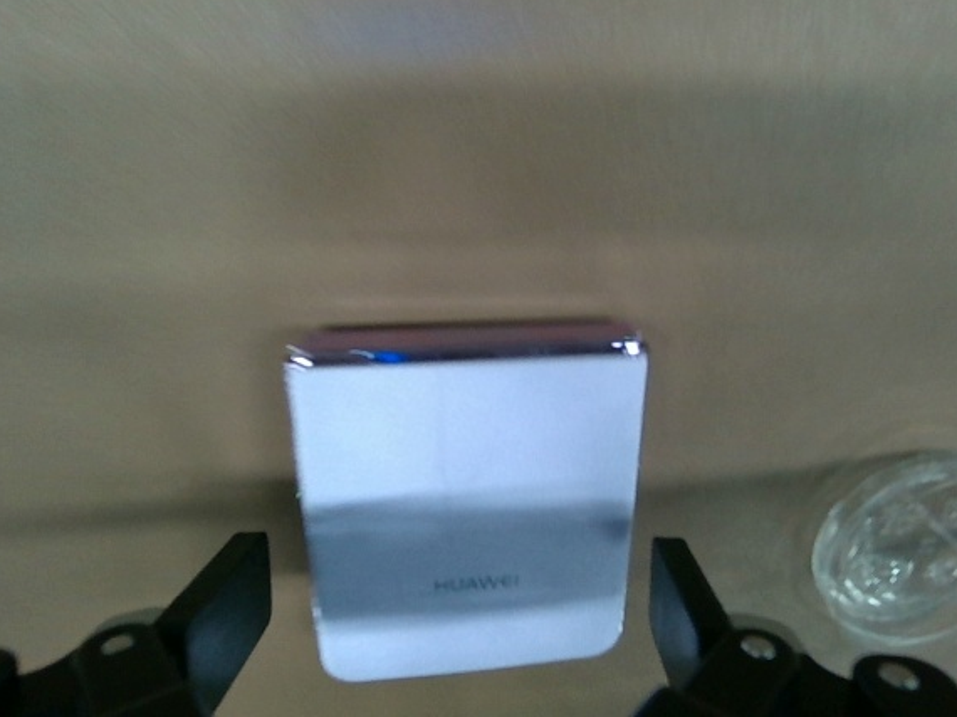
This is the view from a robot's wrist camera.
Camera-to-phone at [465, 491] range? 14.8 centimetres
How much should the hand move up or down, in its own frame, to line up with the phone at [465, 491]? up: 2.2 centimetres
